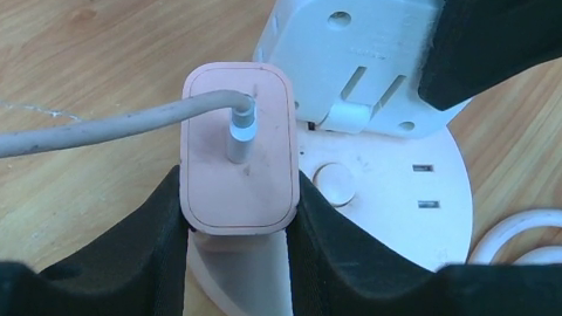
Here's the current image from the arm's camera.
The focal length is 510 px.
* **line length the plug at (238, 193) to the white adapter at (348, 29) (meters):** 0.051
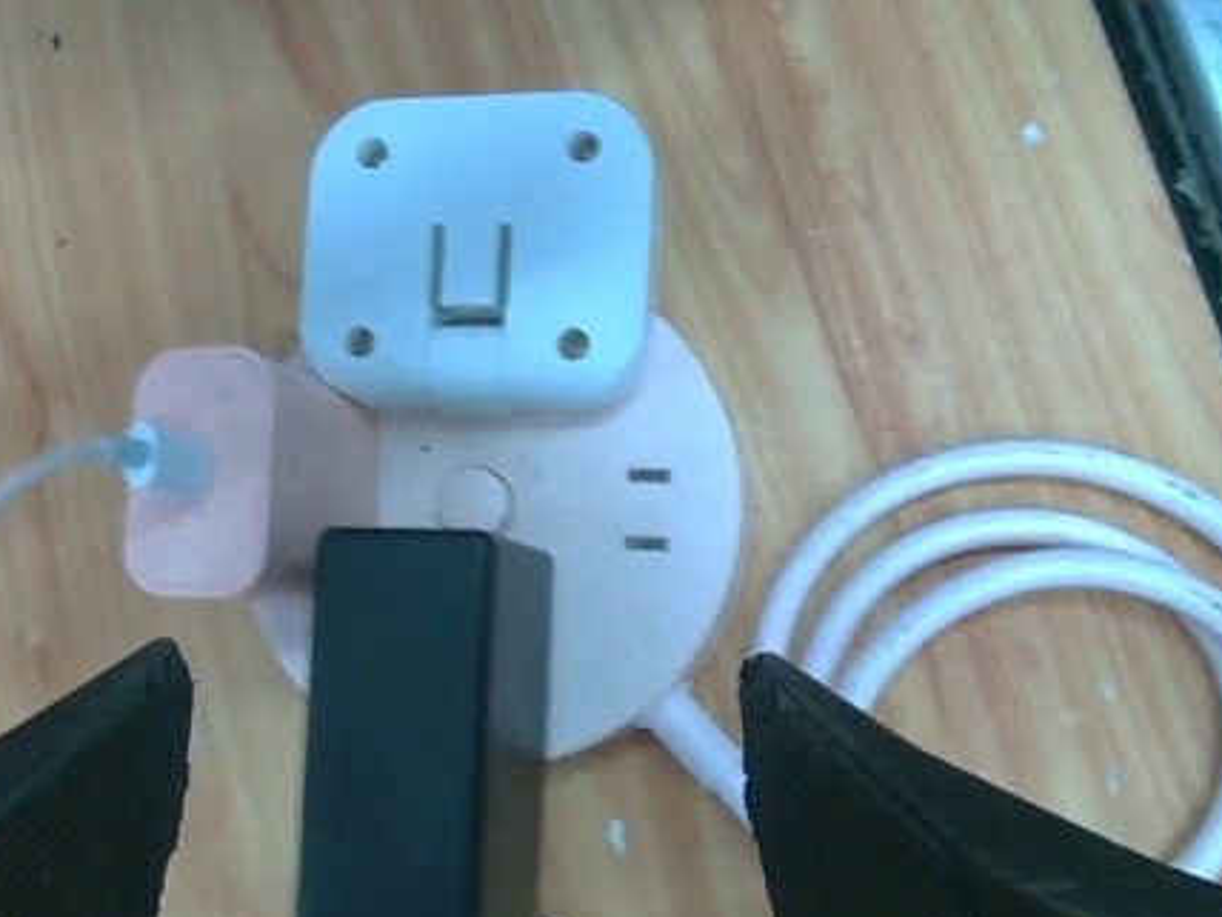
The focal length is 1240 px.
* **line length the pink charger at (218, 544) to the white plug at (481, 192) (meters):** 0.080
